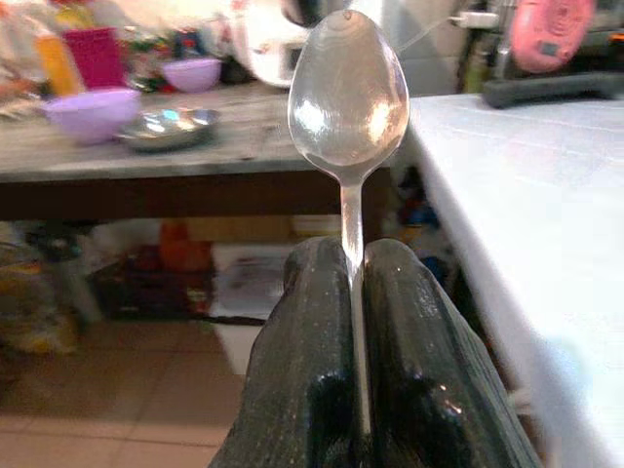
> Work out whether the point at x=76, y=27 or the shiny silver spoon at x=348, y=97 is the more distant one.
point at x=76, y=27
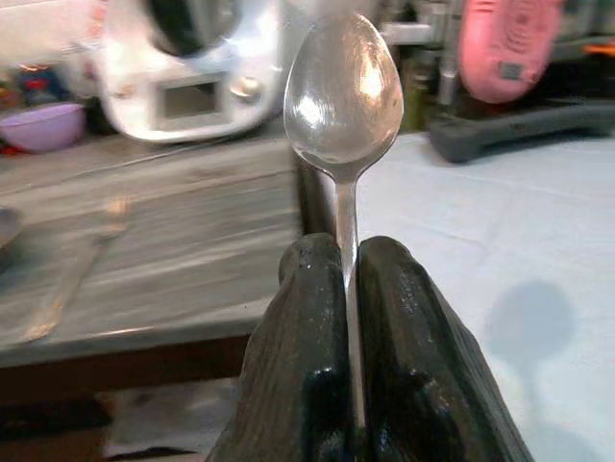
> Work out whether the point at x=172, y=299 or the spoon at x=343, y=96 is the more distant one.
point at x=172, y=299
